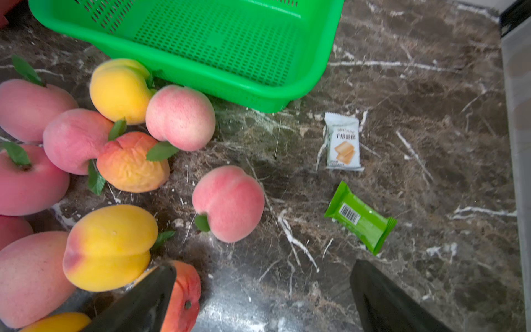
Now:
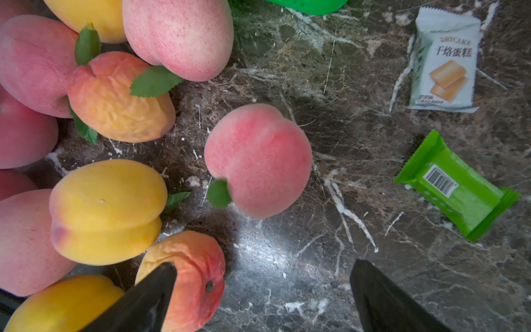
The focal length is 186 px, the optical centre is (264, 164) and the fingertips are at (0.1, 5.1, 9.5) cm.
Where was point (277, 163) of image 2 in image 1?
[239, 201]
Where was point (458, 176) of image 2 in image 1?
[360, 210]
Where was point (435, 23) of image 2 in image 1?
[334, 120]
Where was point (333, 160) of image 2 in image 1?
[283, 203]
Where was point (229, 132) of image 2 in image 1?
[210, 183]
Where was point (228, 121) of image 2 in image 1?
[209, 176]
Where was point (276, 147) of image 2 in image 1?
[239, 191]
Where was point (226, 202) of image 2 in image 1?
[206, 229]
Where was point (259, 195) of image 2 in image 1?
[228, 222]
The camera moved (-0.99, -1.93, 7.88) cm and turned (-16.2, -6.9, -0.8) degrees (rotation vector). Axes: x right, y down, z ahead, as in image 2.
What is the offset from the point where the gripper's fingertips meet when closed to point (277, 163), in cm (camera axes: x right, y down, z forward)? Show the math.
Same point in image 1: (239, 201)
Lens distortion: small, but non-square pixels can throw off triangulation
Depth by eye: about 11.9 cm
Right of the camera = (x - centre x) * depth / focal length = (277 - 264) * 11.9 / 186 = 0.8 cm
Down from the camera = (y - centre y) * depth / focal length = (163 - 164) * 11.9 / 186 = -0.1 cm
From the fingertips = (right, down, depth) - fingertips = (0.8, -0.1, 11.9) - (0.1, 5.1, 9.5) = (0.7, -5.2, 2.4) cm
Between the fingers? no
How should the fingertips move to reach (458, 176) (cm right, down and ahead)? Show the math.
Same point in image 1: (360, 210)
Lens distortion: small
With the camera's turn undone = (360, 210) rotated by (16.2, 6.9, 0.8) degrees = (387, 159)
Disparity in x = 387 - 458 = -71 px
Pixels from centre = 387 - 264 = 123 px
Depth = (focal length * move right - pixels from centre * move ahead) / disparity = (186 * (-0.99) - 123 * 7.88) / (-71) = (-184.14 - 969.24) / (-71) = -1153.38 / (-71) = 16.2 cm
Right of the camera = (x - centre x) * depth / focal length = (458 - 264) * 16.2 / 186 = 16.9 cm
Down from the camera = (y - centre y) * depth / focal length = (176 - 164) * 16.2 / 186 = 1.0 cm
From the fingertips = (right, down, depth) - fingertips = (16.9, 1.0, 16.2) - (0.1, 5.1, 9.5) = (16.8, -4.1, 6.7) cm
Between the fingers? no
